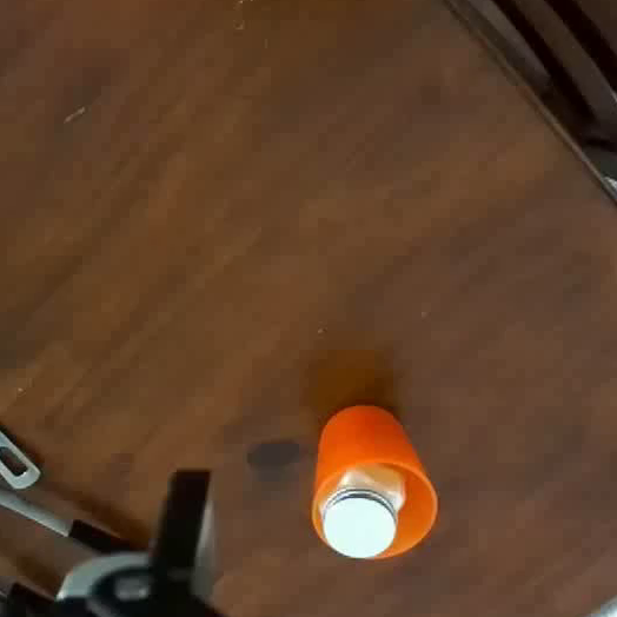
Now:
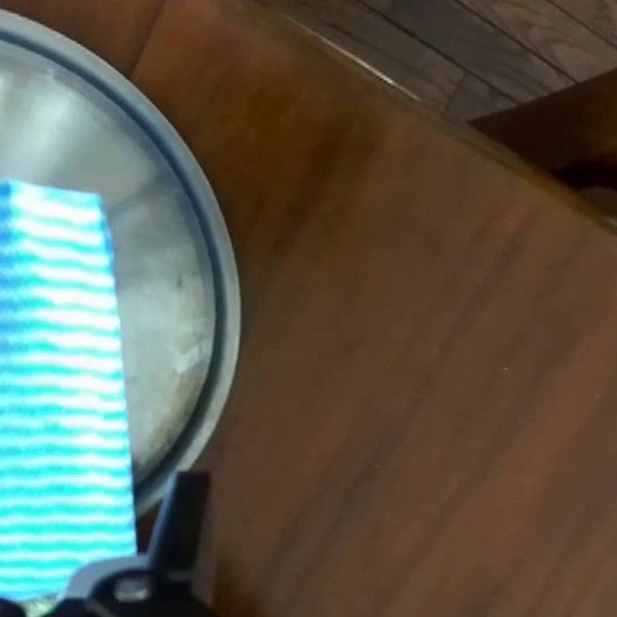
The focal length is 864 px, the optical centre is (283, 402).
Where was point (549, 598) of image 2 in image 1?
[155, 90]
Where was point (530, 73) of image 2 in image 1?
out of view
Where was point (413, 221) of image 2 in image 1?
out of view
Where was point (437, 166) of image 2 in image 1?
out of view
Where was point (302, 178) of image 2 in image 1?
out of view
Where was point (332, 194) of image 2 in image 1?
out of view
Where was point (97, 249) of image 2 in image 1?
out of view
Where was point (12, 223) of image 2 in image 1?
out of view
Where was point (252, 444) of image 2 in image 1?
out of view
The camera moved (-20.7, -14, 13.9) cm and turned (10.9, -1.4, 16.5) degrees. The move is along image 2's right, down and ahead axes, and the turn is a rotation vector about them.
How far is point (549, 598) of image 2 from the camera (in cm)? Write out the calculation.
In image 1: (155, 90)
Lens distortion: small
Corrected for the turn = (155, 90) rotated by (-10.9, 1.4, -16.5) degrees = (125, 308)
Disparity in x = 125 - 549 = -424 px
Pixels from centre = 125 - 283 = -158 px
Depth = (focal length * move right - pixels from centre * move ahead) / disparity = (864 * (-20.7) - (-158) * 13.9) / (-424) = (-17884.8 - (-2196.2)) / (-424) = -15688.6 / (-424) = 37.0 cm
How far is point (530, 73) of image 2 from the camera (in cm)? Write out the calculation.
In image 1: out of view, so can't triangulate
Depth ~ 109.8 cm
